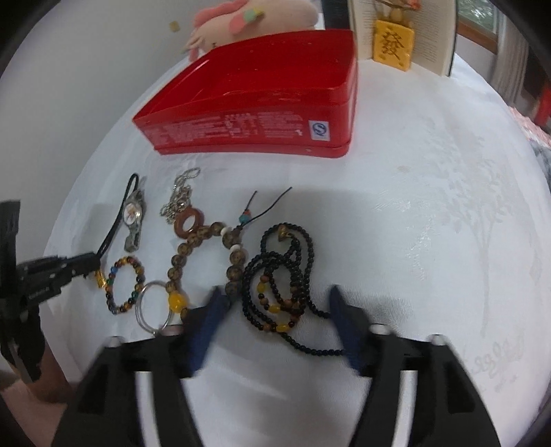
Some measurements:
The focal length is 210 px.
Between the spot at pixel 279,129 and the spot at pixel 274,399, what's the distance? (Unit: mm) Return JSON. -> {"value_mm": 198}
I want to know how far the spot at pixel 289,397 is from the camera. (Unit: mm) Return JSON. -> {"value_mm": 104}
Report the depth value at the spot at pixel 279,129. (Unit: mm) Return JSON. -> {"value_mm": 157}
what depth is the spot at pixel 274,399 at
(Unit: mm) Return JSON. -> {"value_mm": 105}
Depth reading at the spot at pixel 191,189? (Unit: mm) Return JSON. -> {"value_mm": 195}
